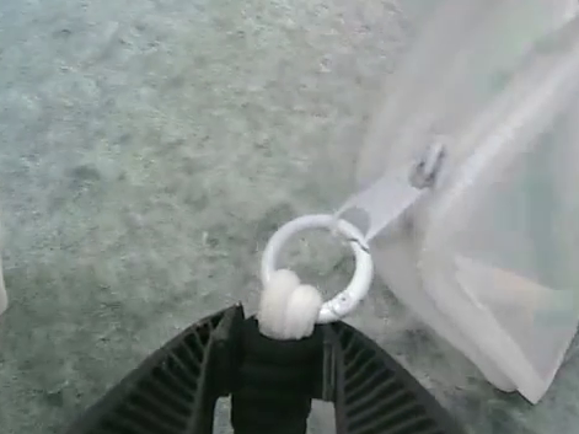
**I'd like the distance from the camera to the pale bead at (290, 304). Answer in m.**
0.125 m

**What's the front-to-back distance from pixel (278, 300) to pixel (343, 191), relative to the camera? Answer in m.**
0.160 m

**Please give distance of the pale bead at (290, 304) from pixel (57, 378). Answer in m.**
0.126 m

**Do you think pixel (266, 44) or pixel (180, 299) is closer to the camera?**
pixel (180, 299)

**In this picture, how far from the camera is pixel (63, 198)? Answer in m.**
0.246 m

